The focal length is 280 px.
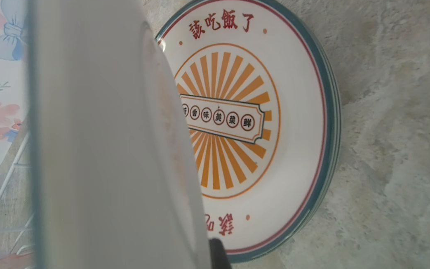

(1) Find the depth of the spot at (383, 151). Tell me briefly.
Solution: 187 millimeters.
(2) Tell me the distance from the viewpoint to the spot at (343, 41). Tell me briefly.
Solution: It's about 198 millimeters away.
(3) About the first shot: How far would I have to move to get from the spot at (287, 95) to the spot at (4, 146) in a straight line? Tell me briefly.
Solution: Estimated: 773 millimeters.
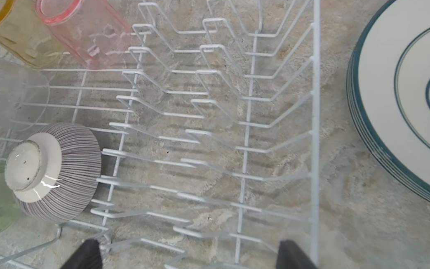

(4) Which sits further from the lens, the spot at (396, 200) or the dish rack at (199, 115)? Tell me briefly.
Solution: That would be the dish rack at (199, 115).
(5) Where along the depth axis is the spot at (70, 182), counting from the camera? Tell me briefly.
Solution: It's about 290 millimeters away.
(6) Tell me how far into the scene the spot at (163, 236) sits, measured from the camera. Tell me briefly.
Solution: Estimated at 316 millimeters.
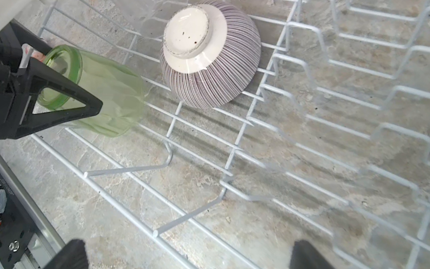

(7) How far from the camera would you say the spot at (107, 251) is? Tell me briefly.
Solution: 343 millimeters or so.
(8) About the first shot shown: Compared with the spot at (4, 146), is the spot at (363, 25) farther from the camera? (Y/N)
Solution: N
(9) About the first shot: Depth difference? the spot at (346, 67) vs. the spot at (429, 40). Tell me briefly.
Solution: 27 millimeters.
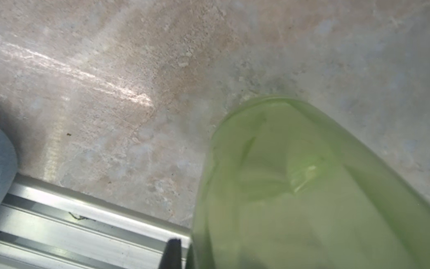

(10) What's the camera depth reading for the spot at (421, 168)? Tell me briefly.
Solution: It's 173 millimeters away.
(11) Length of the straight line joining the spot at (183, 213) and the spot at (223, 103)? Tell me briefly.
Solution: The distance is about 72 millimeters.
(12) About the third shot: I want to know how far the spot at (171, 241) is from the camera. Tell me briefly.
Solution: Roughly 314 millimeters.
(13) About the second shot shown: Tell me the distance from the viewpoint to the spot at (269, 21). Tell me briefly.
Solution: I'd say 337 millimeters.
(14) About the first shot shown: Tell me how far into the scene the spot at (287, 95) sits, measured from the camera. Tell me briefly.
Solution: I'd say 201 millimeters.
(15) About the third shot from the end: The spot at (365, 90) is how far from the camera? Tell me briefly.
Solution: I'd say 252 millimeters.
